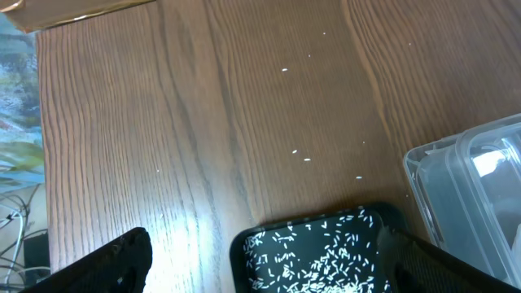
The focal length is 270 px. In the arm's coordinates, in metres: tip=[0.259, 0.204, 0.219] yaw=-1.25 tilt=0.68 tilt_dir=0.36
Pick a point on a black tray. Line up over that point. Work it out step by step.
Black tray: at (315, 242)
Spot straight below the gripper: (266, 216)
Error right in the picture ≈ 0.058 m
Error up in the picture ≈ -0.030 m
Picture right, in the arm's axes = (cos(yaw), sin(yaw)) = (cos(-1.25), sin(-1.25)) = (0.315, -0.949)
Picture up, in the arm's axes = (-sin(yaw), cos(yaw)) = (0.949, 0.315)
Move = error right · picture right + error up · picture up = 0.058 · (0.315, -0.949) + (-0.030) · (0.949, 0.315) = (-0.010, -0.064) m
Target = tip + move = (0.259, 0.204) + (-0.010, -0.064) = (0.249, 0.140) m
Distance to move = √((-0.010)² + (-0.064)²) = 0.065 m
Lined up before moving (within 0.02 m)? 0.065 ≥ 0.02, so no
